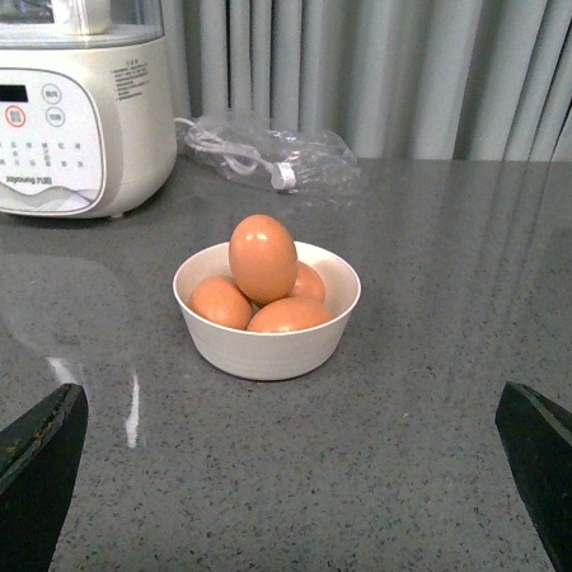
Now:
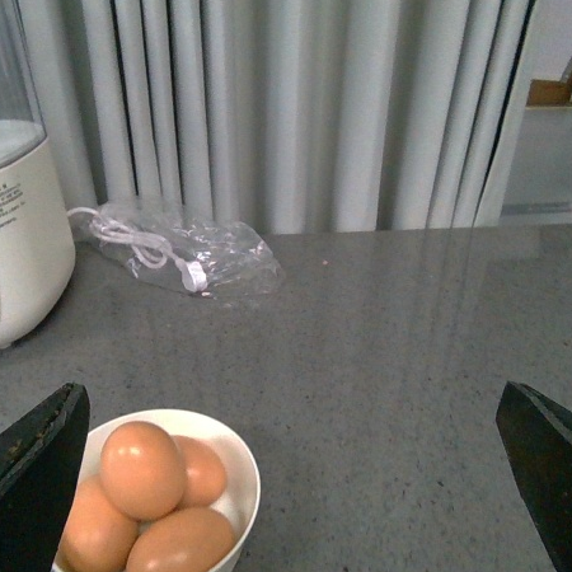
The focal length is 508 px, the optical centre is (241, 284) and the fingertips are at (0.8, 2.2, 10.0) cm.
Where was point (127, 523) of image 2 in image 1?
[246, 303]
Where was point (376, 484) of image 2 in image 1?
[455, 320]
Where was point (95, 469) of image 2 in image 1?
[220, 270]
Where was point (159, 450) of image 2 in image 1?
[281, 241]
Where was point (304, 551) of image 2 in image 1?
[391, 353]
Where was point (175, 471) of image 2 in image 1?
[292, 264]
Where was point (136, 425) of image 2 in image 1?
[262, 218]
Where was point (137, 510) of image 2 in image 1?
[256, 291]
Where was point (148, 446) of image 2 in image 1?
[272, 235]
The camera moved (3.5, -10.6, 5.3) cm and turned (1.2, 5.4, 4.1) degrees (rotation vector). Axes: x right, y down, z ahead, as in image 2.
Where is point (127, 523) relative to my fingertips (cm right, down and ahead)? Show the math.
Same point in image 1: (246, 303)
Lens distortion: small
Corrected for the turn = (246, 303) rotated by (-1.2, -5.4, -4.1) degrees = (200, 315)
Shift in y = 315 - 523 = -208 px
Pixels from centre = 315 - 284 = 31 px
Depth = (focal length * move down - pixels from centre * move ahead) / shift = (508 * (-10.6) - 31 * 5.3) / (-208) = (-5384.8 - 164.3) / (-208) = -5549.1 / (-208) = 26.7 cm
Right of the camera = (x - centre x) * depth / focal length = (127 - 241) * 26.7 / 508 = -6.0 cm
Down from the camera = (y - centre y) * depth / focal length = (523 - 284) * 26.7 / 508 = 12.6 cm
From the fingertips = (right, down, depth) - fingertips = (-6.0, 12.6, 26.7) - (0.8, 2.2, 10.0) = (-6.8, 10.4, 16.7) cm
Would the fingertips close on that exact spot? no
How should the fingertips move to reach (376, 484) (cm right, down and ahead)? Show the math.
Same point in image 1: (455, 320)
Lens distortion: small
Corrected for the turn = (455, 320) rotated by (-1.2, -5.4, -4.1) degrees = (403, 316)
Shift in y = 316 - 484 = -168 px
Pixels from centre = 316 - 284 = 32 px
Depth = (focal length * move down - pixels from centre * move ahead) / shift = (508 * (-10.6) - 32 * 5.3) / (-168) = (-5384.8 - 169.6) / (-168) = -5554.4 / (-168) = 33.1 cm
Right of the camera ~ 8.9 cm
Down from the camera ~ 13.1 cm
From the fingertips = (right, down, depth) - fingertips = (8.9, 13.1, 33.1) - (0.8, 2.2, 10.0) = (8.1, 10.9, 23.1) cm
Would the fingertips close on that exact spot? no
